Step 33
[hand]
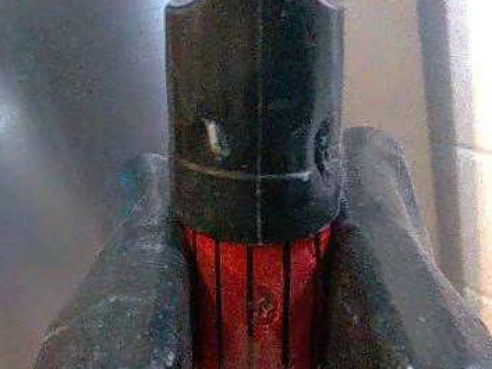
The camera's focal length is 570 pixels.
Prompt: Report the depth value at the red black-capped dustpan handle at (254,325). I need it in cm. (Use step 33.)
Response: Depth: 7.5 cm.

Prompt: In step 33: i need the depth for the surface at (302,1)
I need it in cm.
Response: Somewhere near 6.1 cm.

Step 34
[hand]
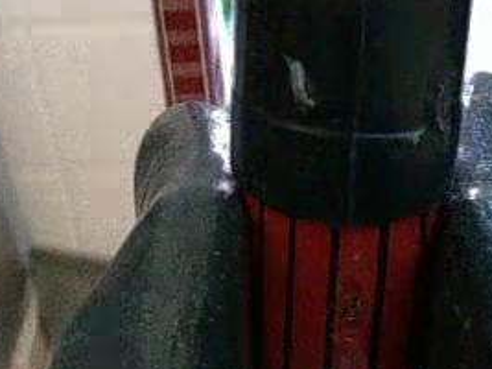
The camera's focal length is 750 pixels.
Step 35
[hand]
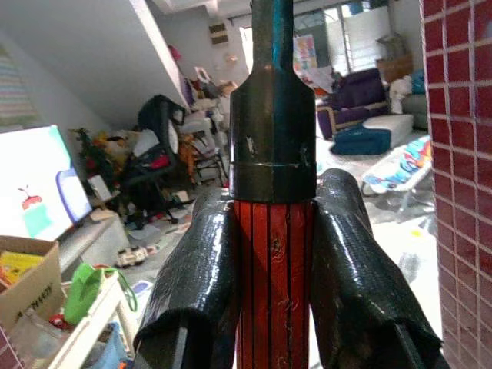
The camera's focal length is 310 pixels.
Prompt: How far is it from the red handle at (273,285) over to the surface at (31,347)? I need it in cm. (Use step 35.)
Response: approx 96.5 cm

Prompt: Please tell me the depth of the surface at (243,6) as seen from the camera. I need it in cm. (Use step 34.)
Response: Maybe 6.8 cm.

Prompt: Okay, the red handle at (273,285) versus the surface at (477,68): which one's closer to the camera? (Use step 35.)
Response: Closer: the red handle at (273,285)

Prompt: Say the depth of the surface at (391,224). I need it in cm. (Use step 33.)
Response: 7.3 cm or so.

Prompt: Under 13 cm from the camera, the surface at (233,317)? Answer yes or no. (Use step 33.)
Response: yes

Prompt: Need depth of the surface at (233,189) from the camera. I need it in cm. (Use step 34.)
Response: Approximately 7.7 cm.

